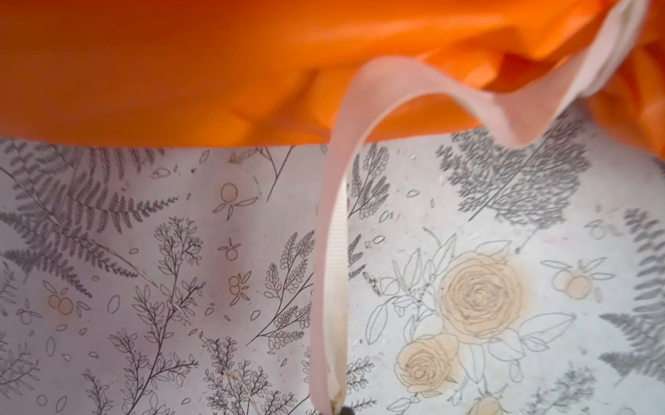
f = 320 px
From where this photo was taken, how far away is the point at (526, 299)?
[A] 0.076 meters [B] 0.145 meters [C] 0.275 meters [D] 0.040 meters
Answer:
[B] 0.145 meters
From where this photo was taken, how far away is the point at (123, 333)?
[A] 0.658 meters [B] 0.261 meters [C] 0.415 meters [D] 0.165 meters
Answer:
[D] 0.165 meters
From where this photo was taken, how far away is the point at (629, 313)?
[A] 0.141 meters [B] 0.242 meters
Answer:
[A] 0.141 meters
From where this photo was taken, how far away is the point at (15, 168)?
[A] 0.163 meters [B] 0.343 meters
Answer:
[A] 0.163 meters
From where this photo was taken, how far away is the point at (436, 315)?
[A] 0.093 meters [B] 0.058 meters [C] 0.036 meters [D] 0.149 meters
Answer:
[D] 0.149 meters
